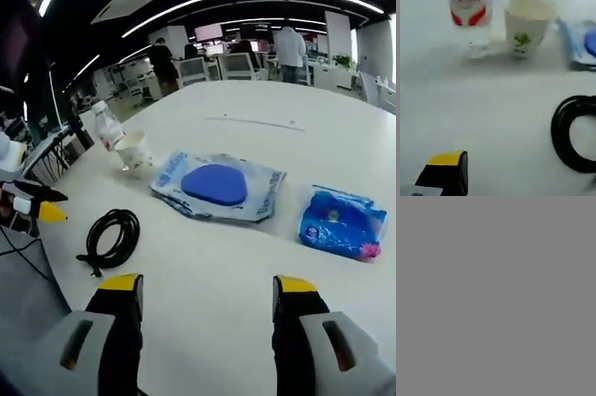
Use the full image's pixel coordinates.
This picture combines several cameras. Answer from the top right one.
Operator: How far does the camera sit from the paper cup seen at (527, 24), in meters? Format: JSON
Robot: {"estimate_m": 0.174}
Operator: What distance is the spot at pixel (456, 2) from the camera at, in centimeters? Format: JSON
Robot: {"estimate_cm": 15.1}
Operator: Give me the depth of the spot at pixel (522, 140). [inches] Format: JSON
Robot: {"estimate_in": 7.3}
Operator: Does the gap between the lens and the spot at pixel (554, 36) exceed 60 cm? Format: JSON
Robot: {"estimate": false}
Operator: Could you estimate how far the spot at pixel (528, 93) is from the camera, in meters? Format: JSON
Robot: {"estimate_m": 0.214}
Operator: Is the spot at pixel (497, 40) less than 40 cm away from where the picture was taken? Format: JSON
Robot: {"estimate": true}
